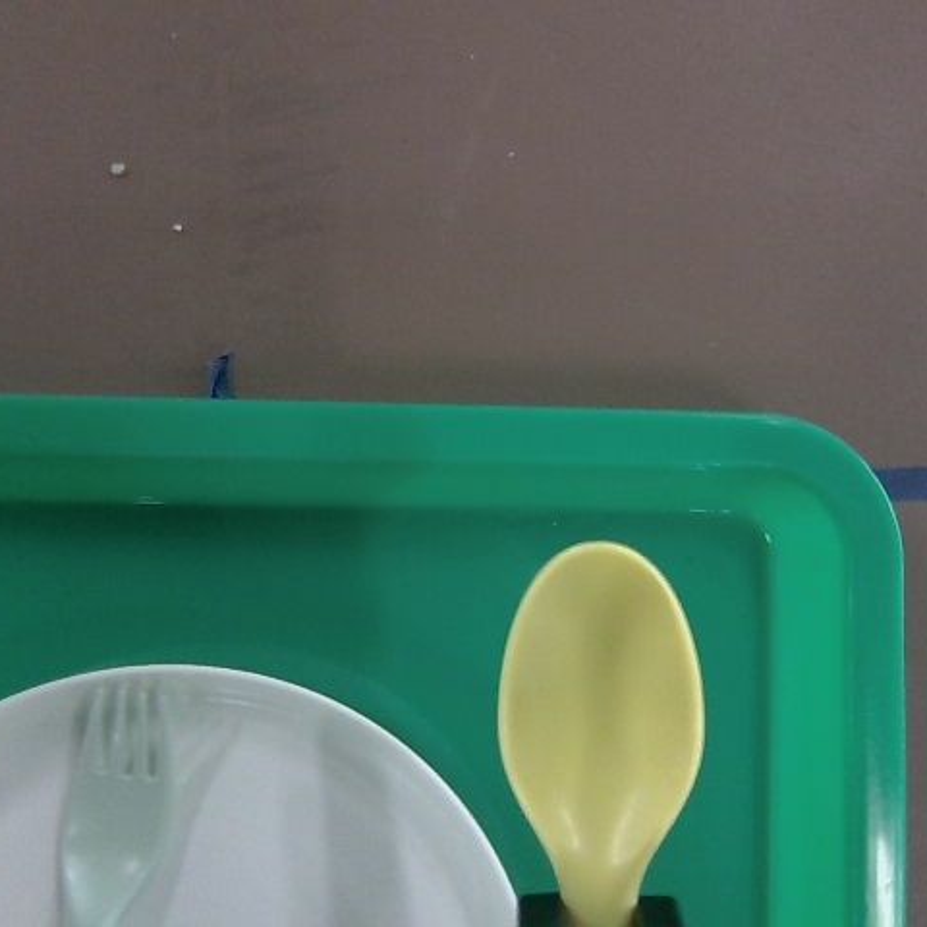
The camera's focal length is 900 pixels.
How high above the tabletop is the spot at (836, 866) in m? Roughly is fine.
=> Its height is 0.02 meters.
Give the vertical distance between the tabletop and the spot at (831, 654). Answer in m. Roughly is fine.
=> It's 0.02 meters up.
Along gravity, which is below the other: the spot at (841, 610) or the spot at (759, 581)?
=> The spot at (759, 581) is lower.
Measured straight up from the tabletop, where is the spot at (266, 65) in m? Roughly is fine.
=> It's 0.00 meters up.
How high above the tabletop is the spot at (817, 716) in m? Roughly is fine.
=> Its height is 0.02 meters.
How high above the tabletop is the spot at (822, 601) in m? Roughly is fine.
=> It's 0.02 meters up.
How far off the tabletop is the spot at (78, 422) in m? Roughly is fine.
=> It's 0.03 meters up.
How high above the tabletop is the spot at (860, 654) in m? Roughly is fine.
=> It's 0.03 meters up.
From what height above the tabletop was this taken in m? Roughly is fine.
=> It's 0.25 meters up.
